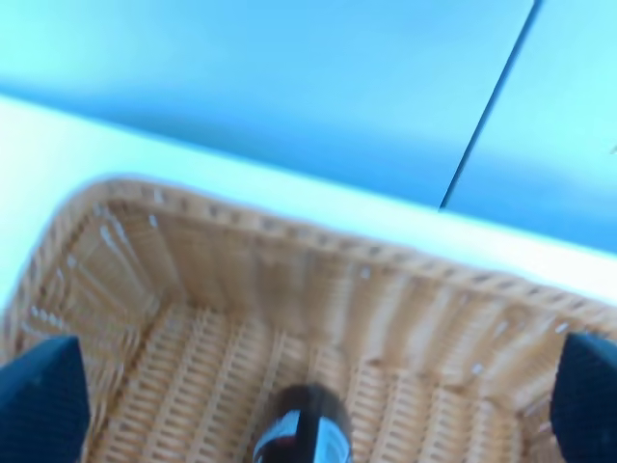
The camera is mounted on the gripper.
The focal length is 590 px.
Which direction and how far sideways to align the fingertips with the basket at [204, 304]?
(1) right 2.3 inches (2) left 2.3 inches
2
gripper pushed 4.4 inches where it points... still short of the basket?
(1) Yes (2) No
1
